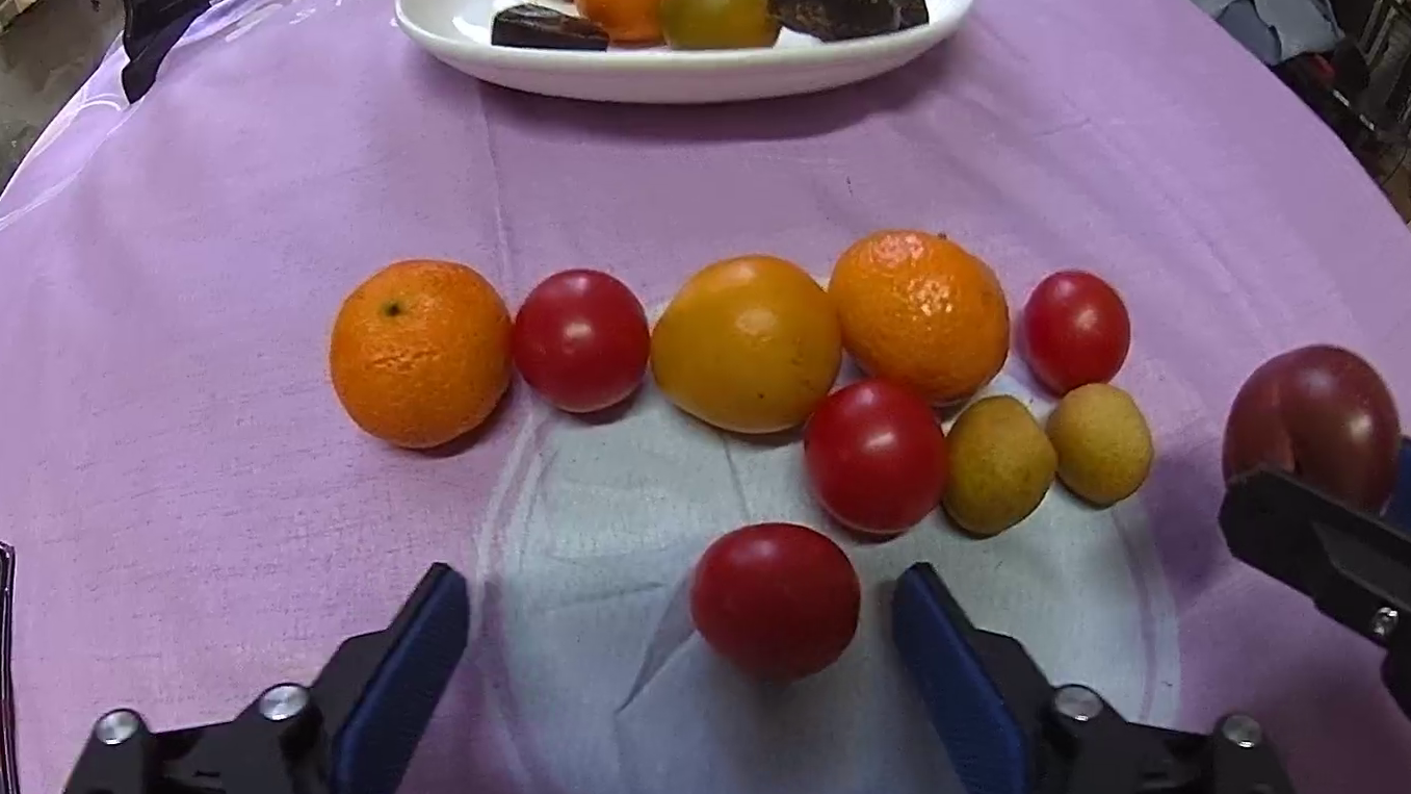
Operator: With the gripper camera view in mind, would the small round glossy red tomato near (778, 593) be narrower than 67 mm? Reply YES or NO.
Robot: YES
Operator: If the yellow fruit near (749, 349) marks the destination, how far should the small round glossy red tomato near (778, 593) travel left/right, up/down and forward/back as the camera sees it? Report lengths in millimetres. Use signs: + is right and up and forward.
Robot: [-3, 42, 19]
Operator: Is the yellow fruit near (749, 349) narrow enough for a parallel gripper with a 80 mm stroke? Reply YES or NO.
Robot: YES
